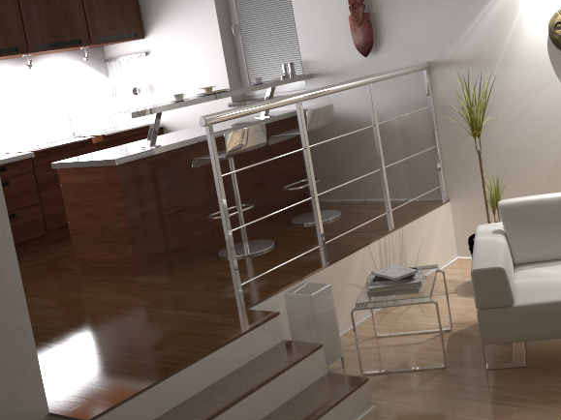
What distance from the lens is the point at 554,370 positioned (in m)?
4.20

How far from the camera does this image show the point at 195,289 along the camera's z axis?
516 centimetres

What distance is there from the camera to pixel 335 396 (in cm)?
406

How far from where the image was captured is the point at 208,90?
616 cm

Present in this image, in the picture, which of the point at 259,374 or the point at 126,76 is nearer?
the point at 259,374

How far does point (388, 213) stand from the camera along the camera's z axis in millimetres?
5720

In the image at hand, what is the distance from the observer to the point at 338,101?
6.71m

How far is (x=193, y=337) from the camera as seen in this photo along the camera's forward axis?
14.2 ft

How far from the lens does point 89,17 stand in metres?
7.46

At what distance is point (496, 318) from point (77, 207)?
308cm

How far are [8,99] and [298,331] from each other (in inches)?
164

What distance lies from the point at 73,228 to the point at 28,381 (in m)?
2.49

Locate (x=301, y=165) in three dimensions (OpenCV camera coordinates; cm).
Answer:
(18, -37, 699)

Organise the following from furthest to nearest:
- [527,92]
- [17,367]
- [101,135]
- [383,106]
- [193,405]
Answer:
[101,135]
[383,106]
[527,92]
[193,405]
[17,367]

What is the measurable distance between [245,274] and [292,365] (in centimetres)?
123

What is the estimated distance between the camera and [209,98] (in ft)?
19.5

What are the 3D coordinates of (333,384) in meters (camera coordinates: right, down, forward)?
(0.26, 0.84, 4.19)

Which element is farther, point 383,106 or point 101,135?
point 101,135

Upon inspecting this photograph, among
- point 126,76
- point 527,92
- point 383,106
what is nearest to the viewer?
point 527,92

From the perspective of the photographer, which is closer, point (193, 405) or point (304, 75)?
point (193, 405)

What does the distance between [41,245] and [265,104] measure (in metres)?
3.18

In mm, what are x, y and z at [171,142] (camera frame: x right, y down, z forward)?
(-758, -474, 5993)

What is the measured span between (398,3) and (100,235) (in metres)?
2.68
